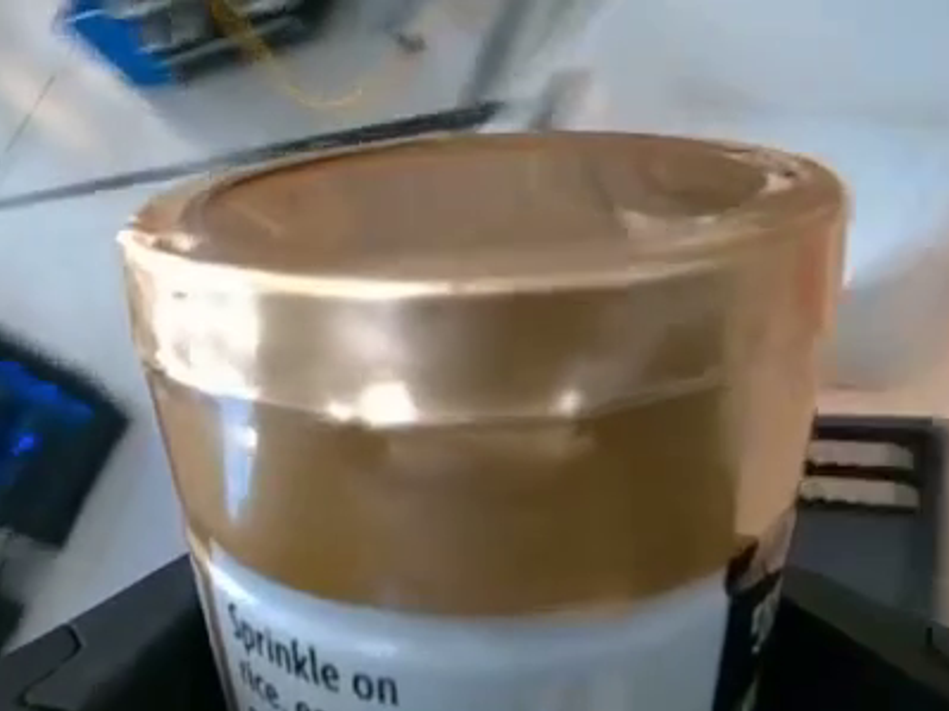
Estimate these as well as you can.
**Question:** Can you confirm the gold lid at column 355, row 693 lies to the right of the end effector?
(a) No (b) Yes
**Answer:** a

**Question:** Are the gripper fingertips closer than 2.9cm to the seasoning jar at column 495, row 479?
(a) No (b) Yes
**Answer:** a

